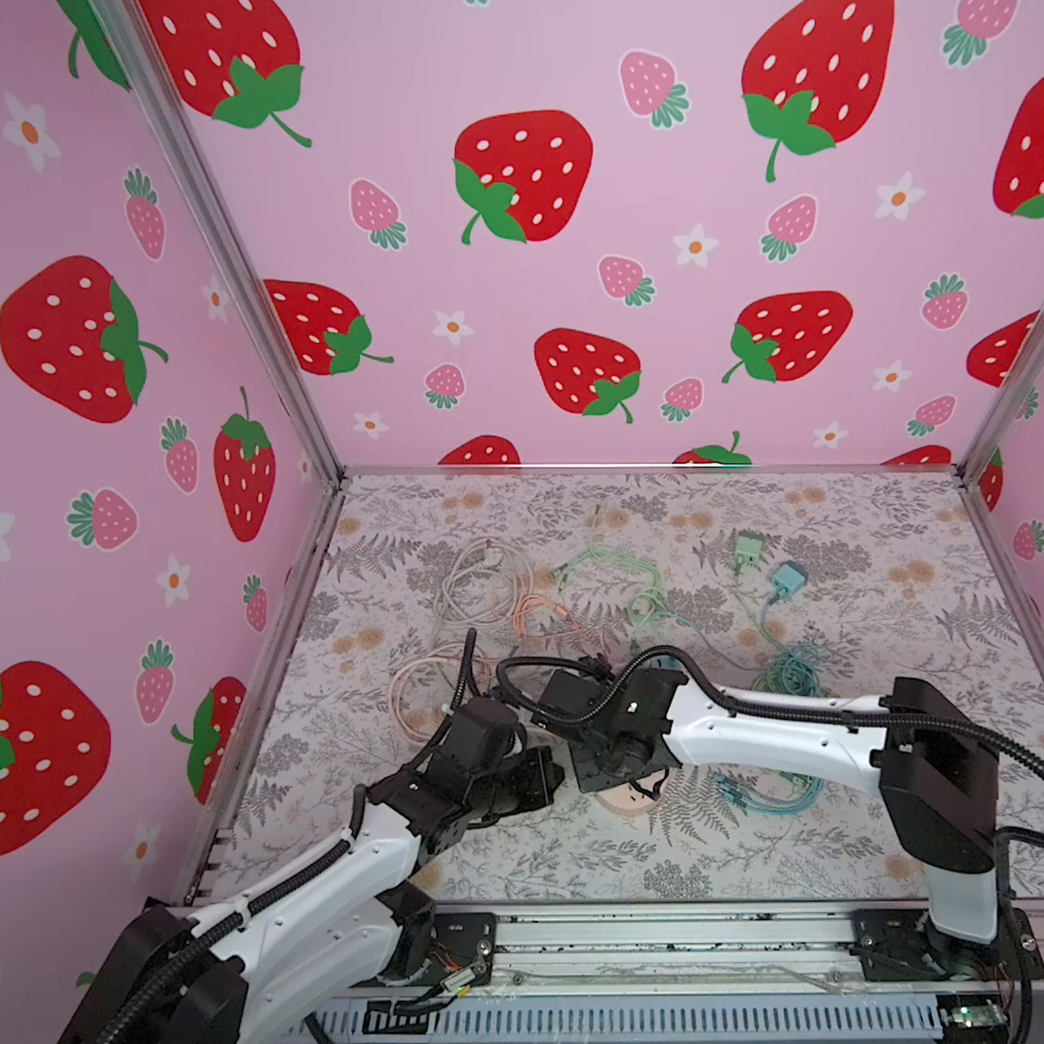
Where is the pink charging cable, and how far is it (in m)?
(519, 617), 1.018 m
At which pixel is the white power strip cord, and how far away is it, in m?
(484, 580), 1.092 m
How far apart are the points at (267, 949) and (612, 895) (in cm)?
44.0
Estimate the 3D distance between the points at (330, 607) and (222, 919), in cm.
64.8
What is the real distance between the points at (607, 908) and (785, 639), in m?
0.450
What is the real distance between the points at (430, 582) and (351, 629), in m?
0.137
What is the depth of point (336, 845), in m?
0.543
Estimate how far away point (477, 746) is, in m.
0.662
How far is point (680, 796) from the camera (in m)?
0.869
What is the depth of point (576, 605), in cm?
106.0
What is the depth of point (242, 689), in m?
1.000
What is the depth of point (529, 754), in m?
0.769
